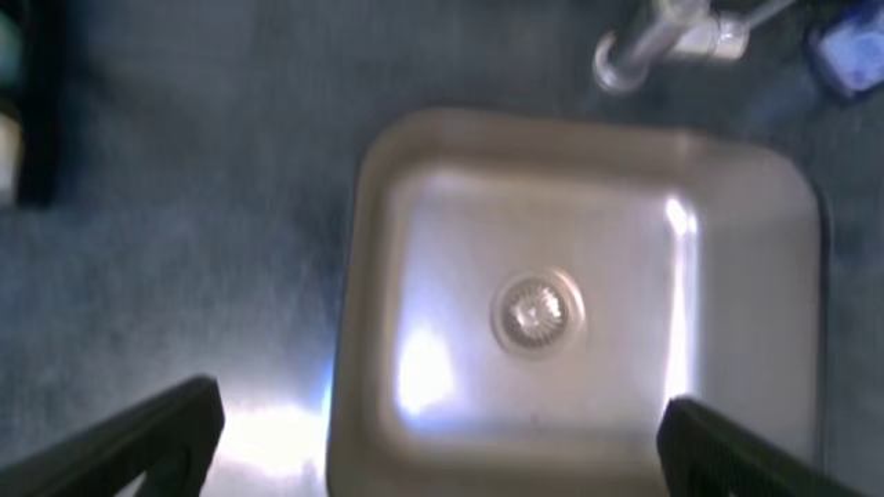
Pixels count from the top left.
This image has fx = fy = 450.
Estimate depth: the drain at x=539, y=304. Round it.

38 cm

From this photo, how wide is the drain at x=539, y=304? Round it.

8 cm

